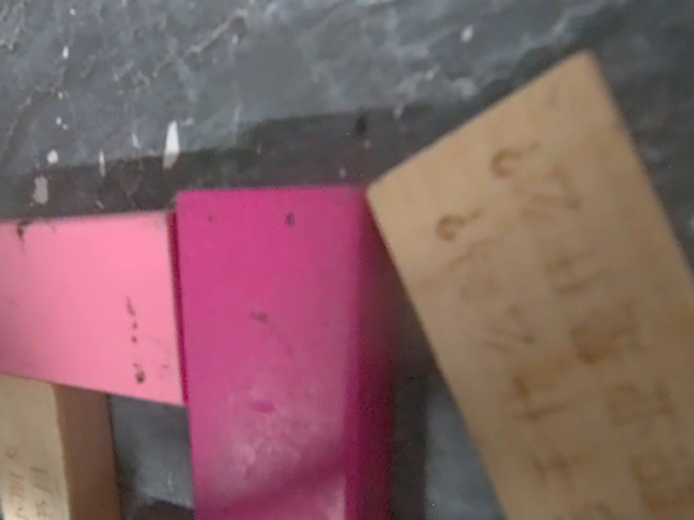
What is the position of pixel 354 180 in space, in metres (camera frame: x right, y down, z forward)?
(0.000, -0.010, 0.087)

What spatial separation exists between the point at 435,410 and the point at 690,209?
3.7 cm

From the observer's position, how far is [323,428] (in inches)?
3.00

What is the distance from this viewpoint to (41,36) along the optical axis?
0.11m

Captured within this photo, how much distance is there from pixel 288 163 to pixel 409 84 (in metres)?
0.02

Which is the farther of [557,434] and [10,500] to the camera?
[10,500]

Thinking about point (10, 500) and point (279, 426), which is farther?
point (10, 500)

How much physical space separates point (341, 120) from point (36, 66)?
0.07 meters

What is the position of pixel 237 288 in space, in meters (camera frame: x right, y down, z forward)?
(-0.016, 0.004, 0.080)

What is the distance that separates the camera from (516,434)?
67 millimetres

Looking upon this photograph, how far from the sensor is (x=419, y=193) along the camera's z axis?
0.227 ft

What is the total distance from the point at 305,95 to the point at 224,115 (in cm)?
1.5

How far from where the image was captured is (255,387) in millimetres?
80

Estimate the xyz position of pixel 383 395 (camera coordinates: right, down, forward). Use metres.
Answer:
(0.005, 0.018, 0.083)

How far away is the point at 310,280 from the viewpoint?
7.5 centimetres

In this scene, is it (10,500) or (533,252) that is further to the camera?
(10,500)

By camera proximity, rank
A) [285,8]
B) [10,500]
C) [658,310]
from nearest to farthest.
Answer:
1. [658,310]
2. [285,8]
3. [10,500]

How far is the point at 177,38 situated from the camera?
9.7cm

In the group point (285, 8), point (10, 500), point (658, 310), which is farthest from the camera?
point (10, 500)

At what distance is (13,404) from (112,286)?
0.04 m

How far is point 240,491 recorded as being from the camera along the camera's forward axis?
8.3cm

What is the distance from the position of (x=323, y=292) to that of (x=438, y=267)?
0.01m

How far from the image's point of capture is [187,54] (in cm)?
9.6
